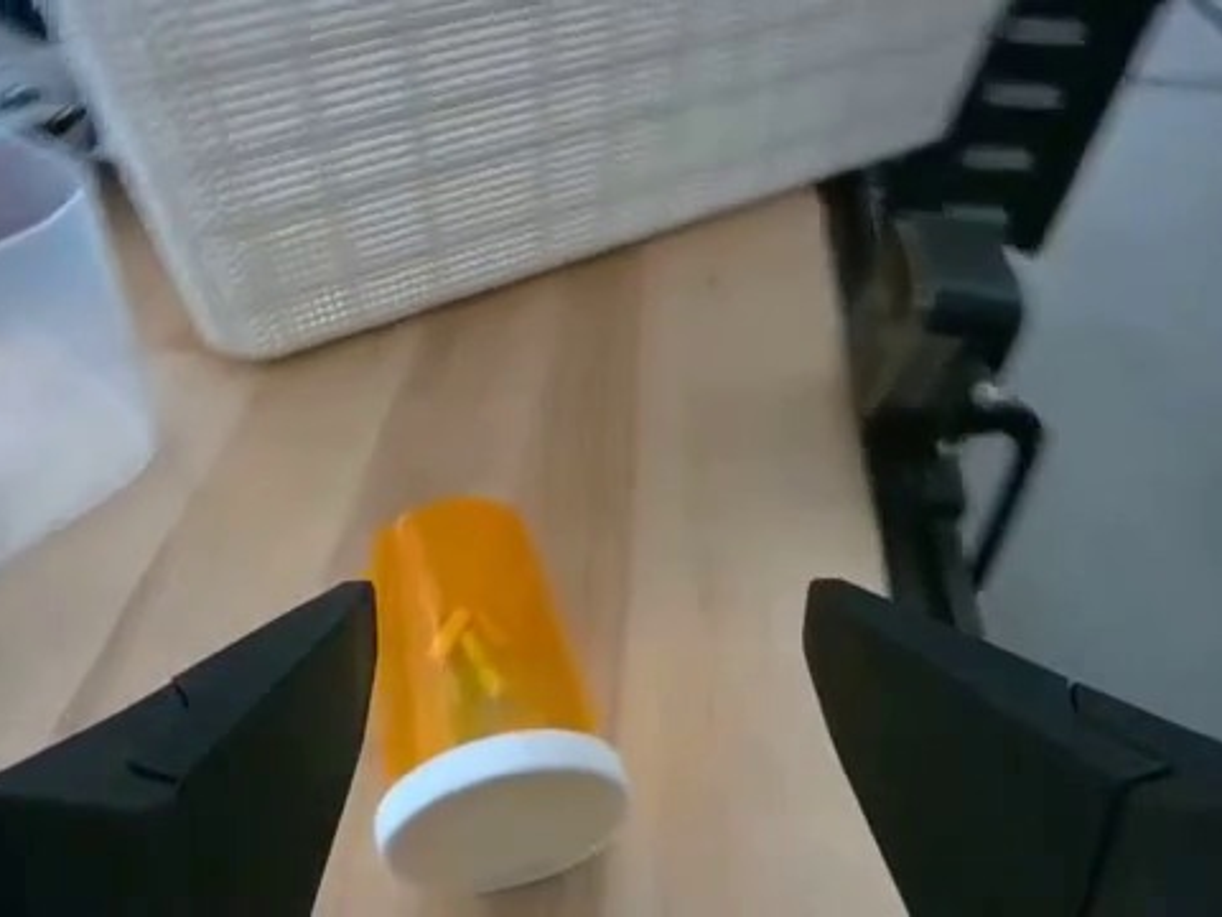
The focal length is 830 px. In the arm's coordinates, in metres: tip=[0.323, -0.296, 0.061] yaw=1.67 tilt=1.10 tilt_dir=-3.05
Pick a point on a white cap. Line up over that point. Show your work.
White cap: at (500, 801)
Going straight down, the gripper lands at: (583, 735)
Offset right in the image: about -0.014 m
Offset up in the image: about -0.010 m
Image right, in the arm's axes = (cos(yaw), sin(yaw)) = (cos(1.67), sin(1.67)) = (-0.099, 0.995)
Image up, in the arm's axes = (-sin(yaw), cos(yaw)) = (-0.995, -0.099)
Move = offset right * image right + offset up * image up = -0.014 * (-0.099, 0.995) + (-0.010) * (-0.995, -0.099) = (0.011, -0.013) m
New position = tip + move = (0.323, -0.296) + (0.011, -0.013) = (0.334, -0.309) m
Distance to move = sqrt(0.011^2 + (-0.013)^2) = 0.017 m
Lined up before the move (within 0.02 m)? 0.017 < 0.02, so yes
